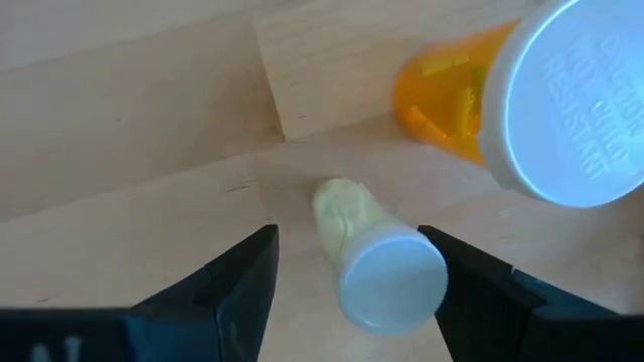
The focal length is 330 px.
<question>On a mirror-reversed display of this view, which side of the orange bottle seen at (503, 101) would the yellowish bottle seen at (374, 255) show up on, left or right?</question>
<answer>Right</answer>
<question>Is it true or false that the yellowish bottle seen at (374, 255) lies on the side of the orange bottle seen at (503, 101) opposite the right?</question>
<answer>True</answer>
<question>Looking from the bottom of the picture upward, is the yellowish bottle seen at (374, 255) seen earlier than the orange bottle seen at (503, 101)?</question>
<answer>Yes</answer>
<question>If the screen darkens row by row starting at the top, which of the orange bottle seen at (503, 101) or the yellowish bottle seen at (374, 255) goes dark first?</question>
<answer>The orange bottle</answer>
